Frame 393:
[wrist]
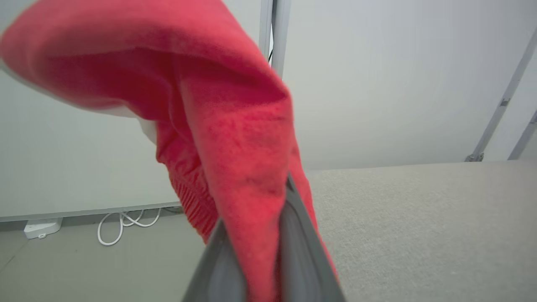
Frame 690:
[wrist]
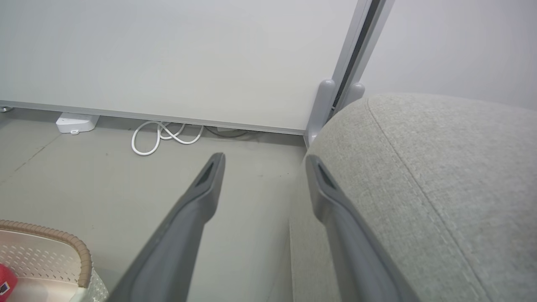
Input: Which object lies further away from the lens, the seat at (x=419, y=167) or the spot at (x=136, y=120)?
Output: the spot at (x=136, y=120)
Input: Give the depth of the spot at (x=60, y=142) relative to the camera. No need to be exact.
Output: 56 cm
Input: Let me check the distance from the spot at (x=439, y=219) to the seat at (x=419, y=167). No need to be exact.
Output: 4 cm
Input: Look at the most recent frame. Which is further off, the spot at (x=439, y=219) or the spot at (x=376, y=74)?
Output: the spot at (x=376, y=74)
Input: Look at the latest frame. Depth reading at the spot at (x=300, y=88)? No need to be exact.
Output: 52 cm
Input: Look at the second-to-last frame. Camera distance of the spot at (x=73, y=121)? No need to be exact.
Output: 53 cm
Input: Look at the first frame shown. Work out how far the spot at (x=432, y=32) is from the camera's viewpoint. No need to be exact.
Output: 64 cm
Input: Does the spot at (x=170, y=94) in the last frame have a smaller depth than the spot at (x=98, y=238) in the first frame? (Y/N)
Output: Y
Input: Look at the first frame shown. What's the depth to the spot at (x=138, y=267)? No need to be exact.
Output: 58 cm
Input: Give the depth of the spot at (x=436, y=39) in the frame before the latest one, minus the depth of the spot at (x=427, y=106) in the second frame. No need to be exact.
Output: 46 cm
